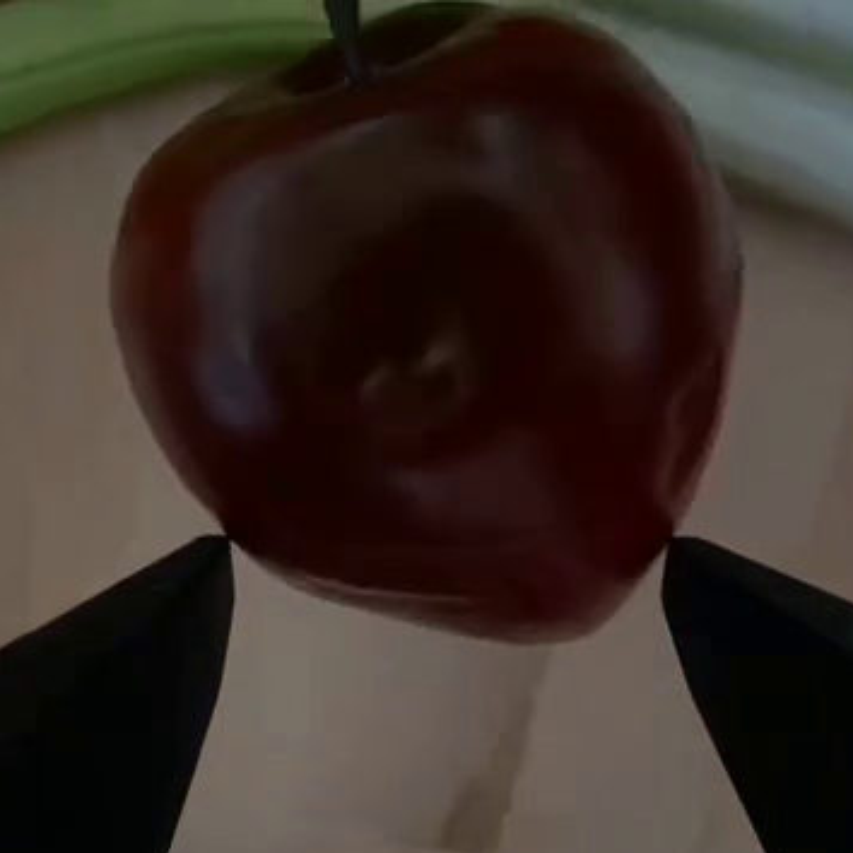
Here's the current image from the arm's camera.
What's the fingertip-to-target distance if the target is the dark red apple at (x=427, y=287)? I'd put it at 0.045 m.
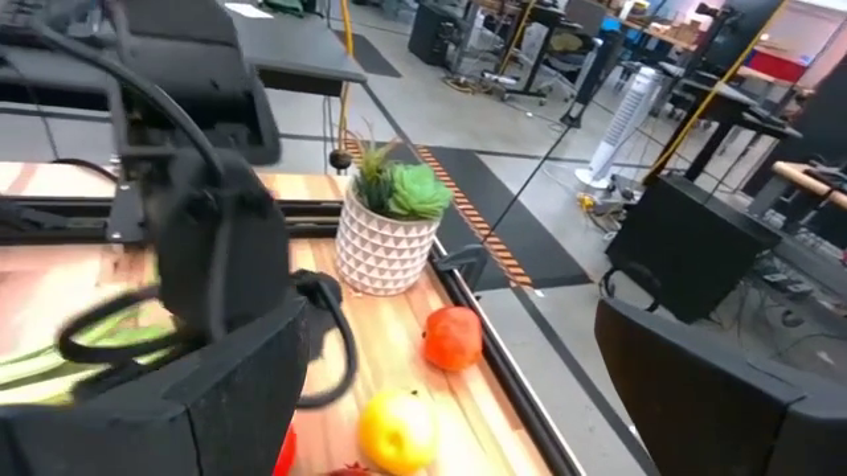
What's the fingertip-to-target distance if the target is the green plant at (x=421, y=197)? I'd put it at 0.424 m.
